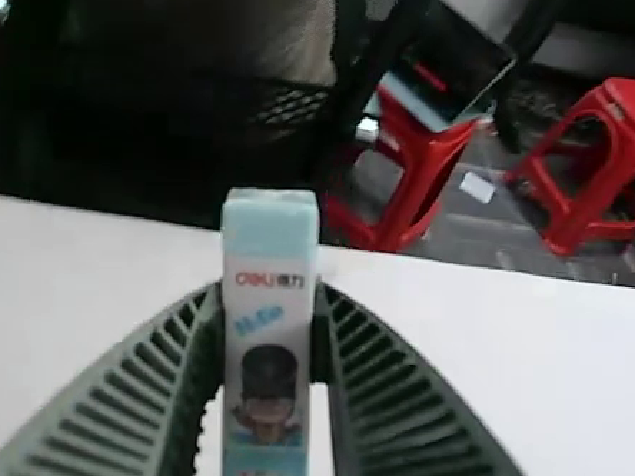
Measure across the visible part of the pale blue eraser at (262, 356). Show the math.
True span ≈ 1.6 cm
Opposite edges: (223, 356), (309, 356)
Apparent span = 309 - 223 = 86 px
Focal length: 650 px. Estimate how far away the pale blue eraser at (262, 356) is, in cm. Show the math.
Depth = focal length * true span / apparent span = 650 * 1.6 / 86 = 12.1 cm
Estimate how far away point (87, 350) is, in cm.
42.7
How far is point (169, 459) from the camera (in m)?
0.091
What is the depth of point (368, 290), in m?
0.538
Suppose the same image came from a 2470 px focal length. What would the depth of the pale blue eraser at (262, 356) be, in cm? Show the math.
Depth = focal length * true span / apparent span = 2470 * 1.6 / 86 = 46.0 cm
